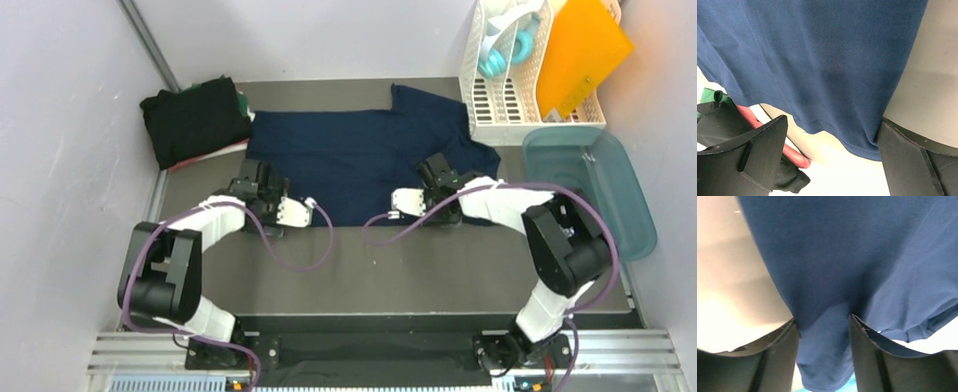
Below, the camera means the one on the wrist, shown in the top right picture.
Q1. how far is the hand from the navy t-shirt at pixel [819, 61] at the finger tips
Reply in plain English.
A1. 2.2 inches.

